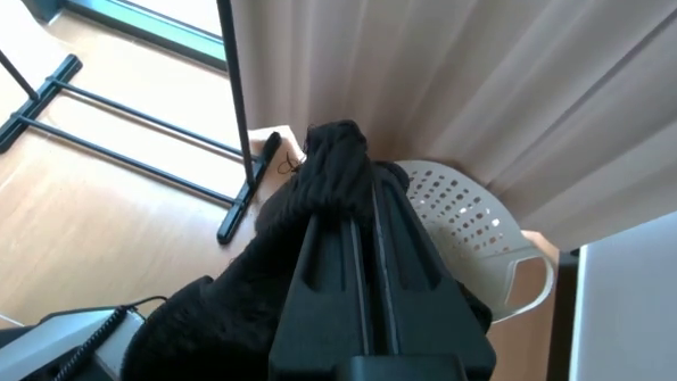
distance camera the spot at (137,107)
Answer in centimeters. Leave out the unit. 122.6
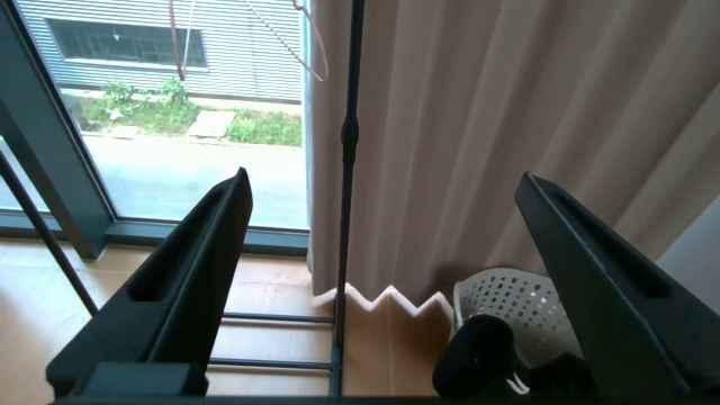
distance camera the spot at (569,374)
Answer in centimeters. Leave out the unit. 89.8
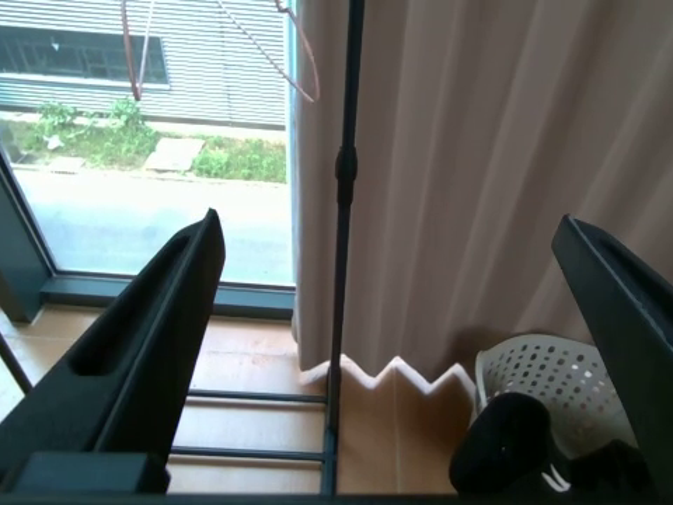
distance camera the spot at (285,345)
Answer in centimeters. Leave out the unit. 142.3
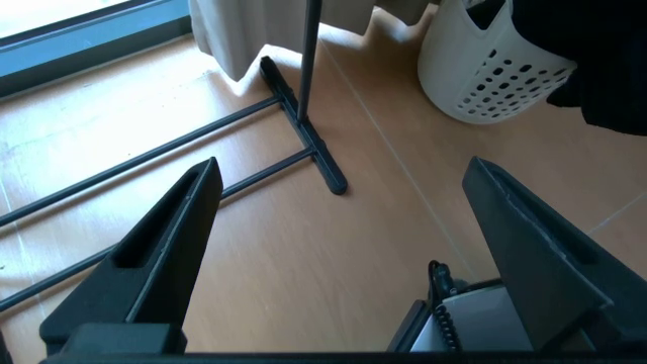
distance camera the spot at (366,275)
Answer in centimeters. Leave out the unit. 60.6
